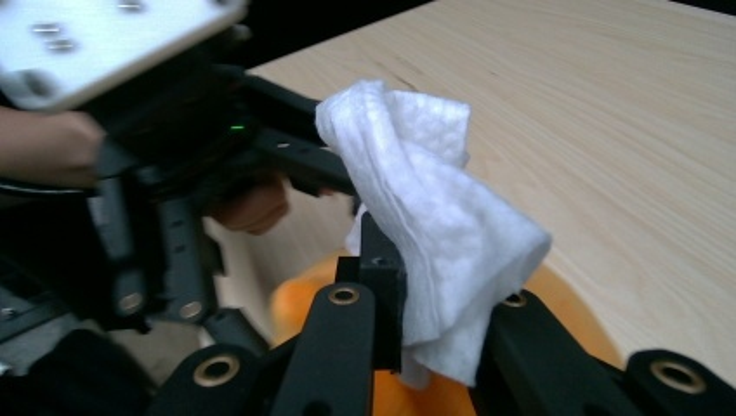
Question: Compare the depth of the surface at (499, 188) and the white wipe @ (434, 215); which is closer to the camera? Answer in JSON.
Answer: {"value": "white wipe @ (434, 215)"}

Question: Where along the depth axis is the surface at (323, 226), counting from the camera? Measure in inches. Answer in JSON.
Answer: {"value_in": 11.4}

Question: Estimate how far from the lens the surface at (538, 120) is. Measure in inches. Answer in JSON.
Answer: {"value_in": 13.1}

